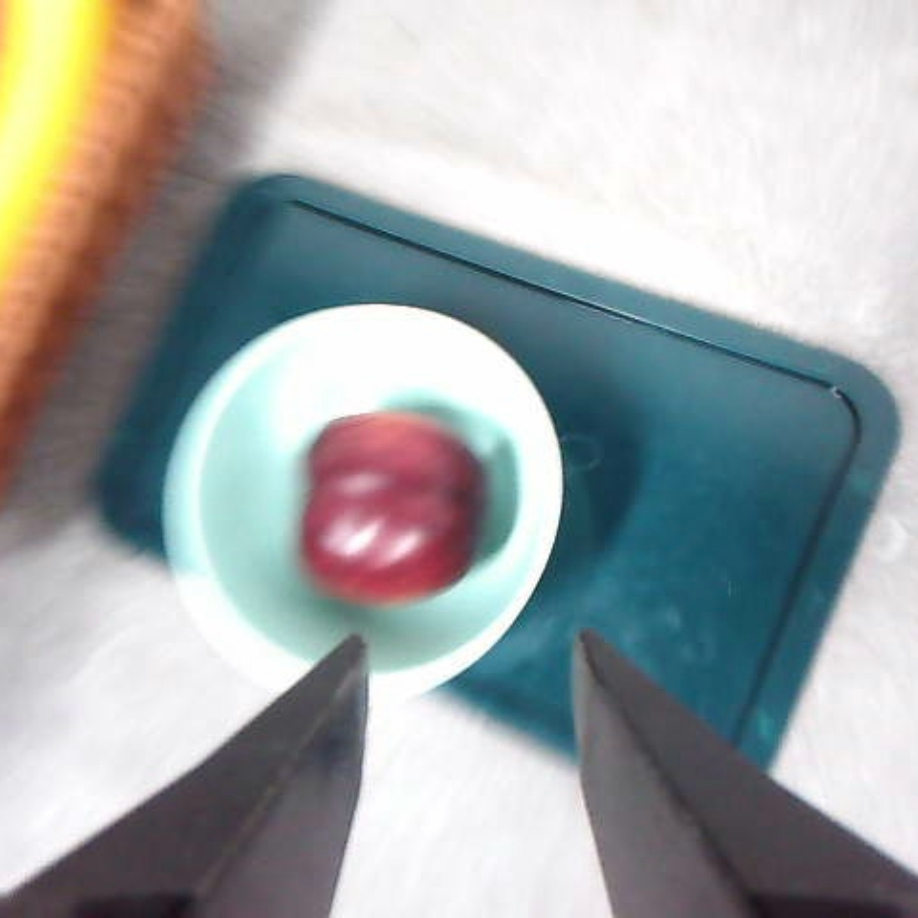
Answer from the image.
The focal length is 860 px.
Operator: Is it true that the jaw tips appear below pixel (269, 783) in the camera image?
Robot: no
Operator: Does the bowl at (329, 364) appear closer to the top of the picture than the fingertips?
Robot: yes
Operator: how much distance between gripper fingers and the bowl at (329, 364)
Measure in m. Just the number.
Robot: 0.186
